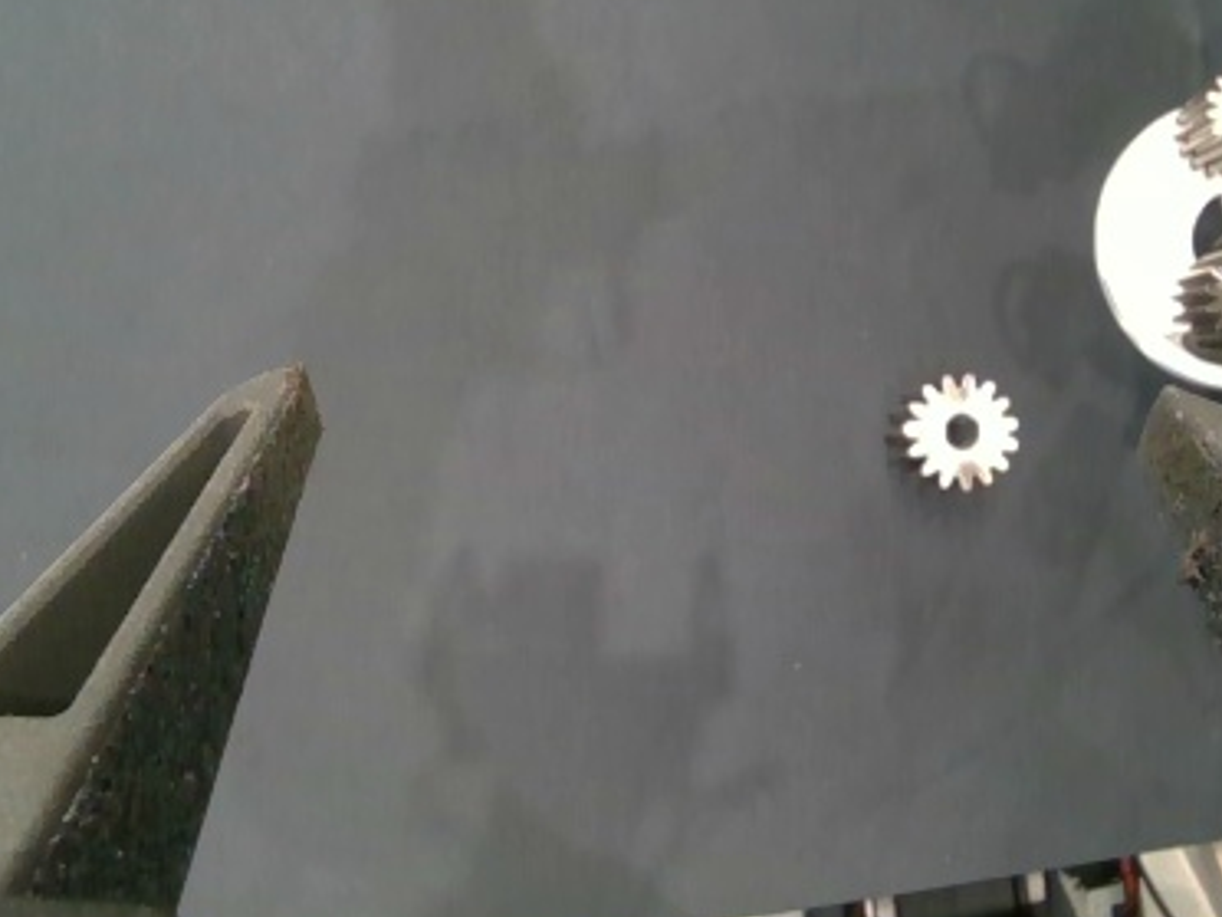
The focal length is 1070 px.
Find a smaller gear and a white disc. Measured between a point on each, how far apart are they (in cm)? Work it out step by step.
Smaller gear: at (960, 425), depth: about 46.9 cm
White disc: at (1157, 195), depth: about 50.4 cm
Offset across the image: about 15.2 cm
Depth offset = 50.4 - 46.9 = 3.5 cm
Distance = sqrt(offset across the image^2 + depth offset^2) = sqrt(15.2^2 + 3.5^2) = 15.6 cm
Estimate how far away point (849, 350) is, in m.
0.491
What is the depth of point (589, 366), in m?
0.480
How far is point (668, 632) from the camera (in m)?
0.476
